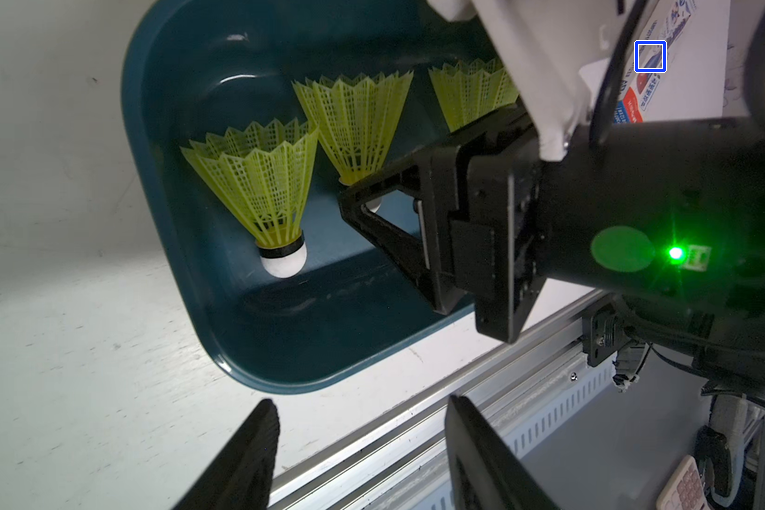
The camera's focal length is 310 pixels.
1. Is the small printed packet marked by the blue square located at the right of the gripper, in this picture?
yes
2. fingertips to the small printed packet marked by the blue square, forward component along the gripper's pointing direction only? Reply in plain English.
The small printed packet marked by the blue square: 0.313 m.
